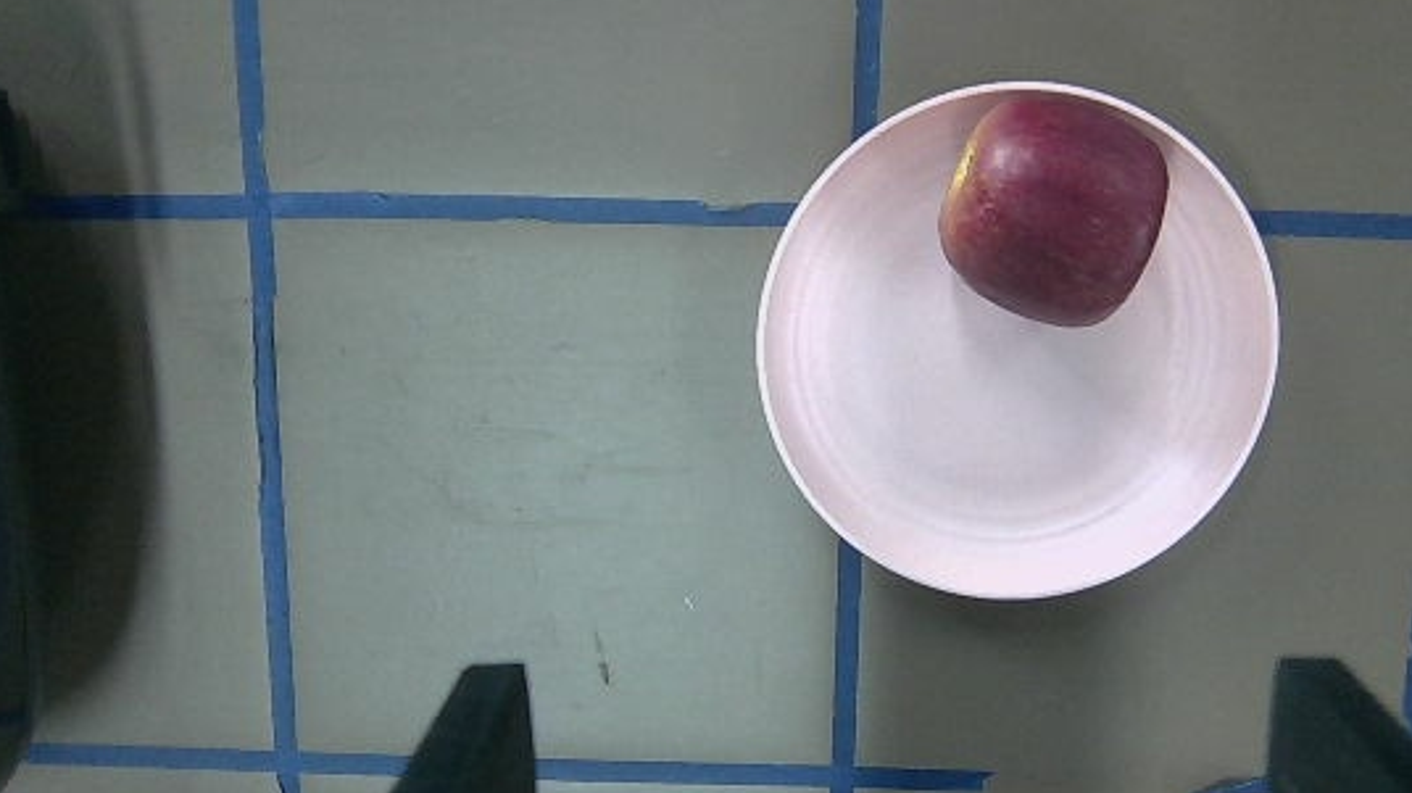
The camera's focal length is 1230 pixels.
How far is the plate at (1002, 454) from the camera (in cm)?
46.5
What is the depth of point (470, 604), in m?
0.517
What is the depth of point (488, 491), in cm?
50.8
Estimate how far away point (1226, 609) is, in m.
0.513
